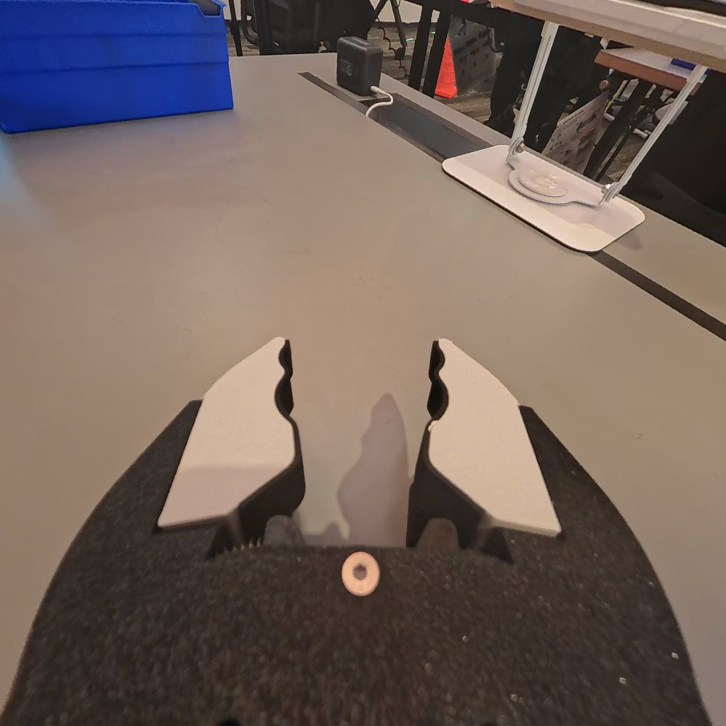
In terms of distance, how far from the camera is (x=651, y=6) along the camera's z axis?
9.25 inches

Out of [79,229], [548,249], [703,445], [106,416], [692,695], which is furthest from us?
[548,249]

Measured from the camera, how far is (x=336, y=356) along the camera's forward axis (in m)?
0.218

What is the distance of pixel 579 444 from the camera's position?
197 millimetres

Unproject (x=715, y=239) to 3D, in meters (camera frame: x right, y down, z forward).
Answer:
(0.932, -0.328, 0.806)

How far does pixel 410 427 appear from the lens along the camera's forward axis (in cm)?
19.2

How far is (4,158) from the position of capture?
1.033 feet

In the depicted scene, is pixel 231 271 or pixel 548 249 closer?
pixel 231 271

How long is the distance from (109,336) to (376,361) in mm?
184

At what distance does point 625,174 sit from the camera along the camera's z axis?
34.0 centimetres

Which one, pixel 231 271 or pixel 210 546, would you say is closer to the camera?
pixel 210 546

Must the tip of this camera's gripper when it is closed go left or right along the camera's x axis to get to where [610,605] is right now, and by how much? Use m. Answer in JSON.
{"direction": "right", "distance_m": 0.040}

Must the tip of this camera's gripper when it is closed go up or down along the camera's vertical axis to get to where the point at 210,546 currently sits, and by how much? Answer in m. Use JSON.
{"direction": "down", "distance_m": 0.043}

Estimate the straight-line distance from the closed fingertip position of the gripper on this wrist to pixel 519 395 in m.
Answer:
0.134

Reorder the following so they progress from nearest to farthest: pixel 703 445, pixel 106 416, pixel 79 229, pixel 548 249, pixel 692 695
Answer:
pixel 692 695
pixel 106 416
pixel 703 445
pixel 79 229
pixel 548 249

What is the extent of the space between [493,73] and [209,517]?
3.230m

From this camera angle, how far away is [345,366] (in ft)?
0.700

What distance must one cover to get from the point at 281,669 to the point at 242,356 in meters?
0.189

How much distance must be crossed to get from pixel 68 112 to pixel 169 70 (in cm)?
12.7

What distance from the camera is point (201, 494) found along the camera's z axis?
0.064 m

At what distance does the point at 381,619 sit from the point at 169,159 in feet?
1.527

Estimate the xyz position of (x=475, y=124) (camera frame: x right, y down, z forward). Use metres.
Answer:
(0.188, -0.401, 0.512)

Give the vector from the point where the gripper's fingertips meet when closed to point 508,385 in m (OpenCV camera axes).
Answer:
(0.104, 0.025, 0.074)

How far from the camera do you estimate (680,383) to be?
235mm

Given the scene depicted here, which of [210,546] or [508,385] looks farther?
[508,385]

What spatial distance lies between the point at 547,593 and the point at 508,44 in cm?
261.4

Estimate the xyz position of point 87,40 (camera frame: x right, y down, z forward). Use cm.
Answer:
(-29.1, -34.1, 32.2)
